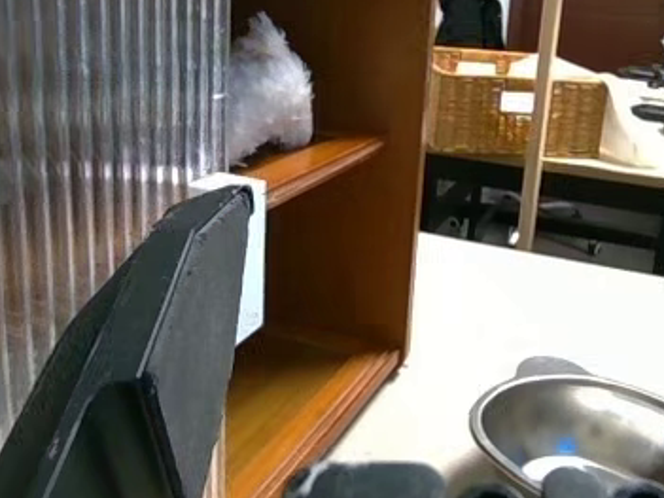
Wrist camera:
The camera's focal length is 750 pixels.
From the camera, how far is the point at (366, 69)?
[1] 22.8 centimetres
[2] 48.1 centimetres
[2] 48.1 centimetres

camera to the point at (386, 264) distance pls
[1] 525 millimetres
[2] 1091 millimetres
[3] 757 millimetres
[1] 525 millimetres

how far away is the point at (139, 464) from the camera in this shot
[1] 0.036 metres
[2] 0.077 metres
[2] 0.077 metres

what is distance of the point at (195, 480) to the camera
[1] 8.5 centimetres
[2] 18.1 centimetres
[1] 8.5 centimetres

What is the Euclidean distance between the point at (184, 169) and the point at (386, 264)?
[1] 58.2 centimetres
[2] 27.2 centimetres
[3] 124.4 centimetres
[2] 27.2 centimetres

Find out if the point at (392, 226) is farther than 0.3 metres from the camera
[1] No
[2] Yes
[2] Yes

